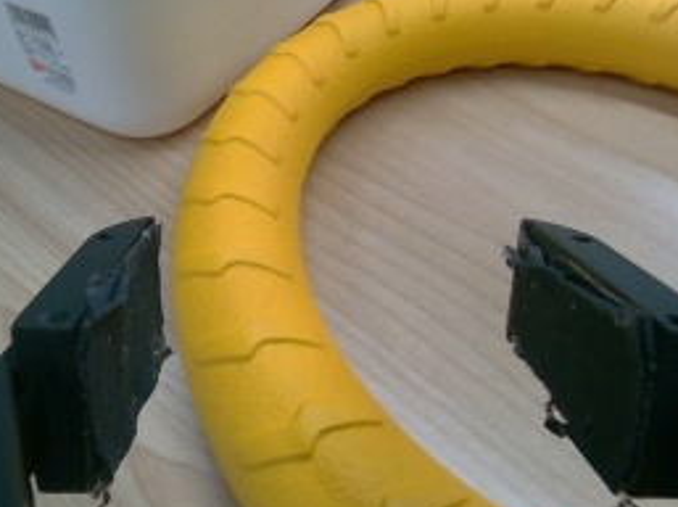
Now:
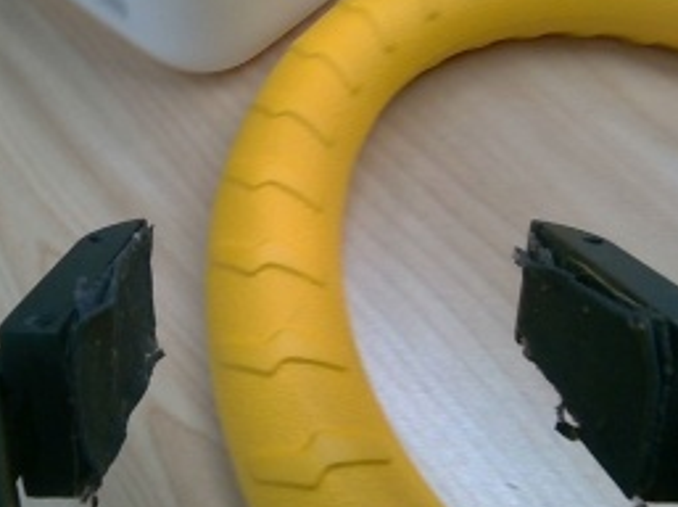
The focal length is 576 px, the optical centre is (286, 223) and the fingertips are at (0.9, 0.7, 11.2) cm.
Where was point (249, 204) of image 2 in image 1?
[208, 216]
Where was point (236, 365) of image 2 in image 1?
[213, 360]
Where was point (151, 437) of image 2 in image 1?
[135, 478]
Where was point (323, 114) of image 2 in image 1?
[268, 138]
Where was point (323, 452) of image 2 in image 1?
[312, 421]
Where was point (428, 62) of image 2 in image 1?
[356, 96]
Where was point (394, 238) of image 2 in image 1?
[353, 253]
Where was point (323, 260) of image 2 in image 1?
[286, 256]
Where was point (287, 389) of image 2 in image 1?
[266, 369]
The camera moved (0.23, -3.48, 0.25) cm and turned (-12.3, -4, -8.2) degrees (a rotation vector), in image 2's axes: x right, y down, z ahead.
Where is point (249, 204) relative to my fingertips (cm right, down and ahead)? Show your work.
Same point in image 1: (208, 216)
Lens distortion: small
Without the rotation = (208, 216) rotated by (12.3, 4, 8.2) degrees = (258, 82)
Disparity in y = 82 − 204 = -122 px
Pixels from centre = 82 − 223 = -141 px
Depth = (focal length × move down − pixels from centre × move ahead) ÷ disparity = (576 × (-3.48) − (-141) × 0.25) ÷ (-122) = (-2004.48 − (-35.25)) ÷ (-122) = -1969.23 ÷ (-122) = 16.1 cm
Right of the camera = (x − centre x) × depth ÷ focal length = (249 − 286) × 16.1 ÷ 576 = -1.0 cm
Down from the camera = (y − centre y) × depth ÷ focal length = (204 − 223) × 16.1 ÷ 576 = -0.5 cm
Offset = (right, down, depth) − fingertips = (-1.0, -0.5, 16.1) − (0.9, 0.7, 11.2) = (-1.9, -1.2, 4.9) cm
If I closed now, would that point be between the fingertips? no
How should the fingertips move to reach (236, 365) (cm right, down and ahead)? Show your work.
Same point in image 1: (213, 360)
Lens distortion: small
Without the rotation = (213, 360) rotated by (12.3, 4, 8.2) degrees = (245, 225)
Disparity in y = 225 − 365 = -140 px
Pixels from centre = 225 − 223 = 2 px
Depth = (focal length × move down − pixels from centre × move ahead) ÷ disparity = (576 × (-3.48) − 2 × 0.25) ÷ (-140) = (-2004.48 − 0.5) ÷ (-140) = -2004.98 ÷ (-140) = 14.3 cm
Right of the camera = (x − centre x) × depth ÷ focal length = (236 − 286) × 14.3 ÷ 576 = -1.2 cm
Down from the camera = (y − centre y) × depth ÷ focal length = (365 − 223) × 14.3 ÷ 576 = 3.5 cm
Offset = (right, down, depth) − fingertips = (-1.2, 3.5, 14.3) − (0.9, 0.7, 11.2) = (-2.1, 2.8, 3.1) cm
If I closed now, would that point be between the fingertips? no
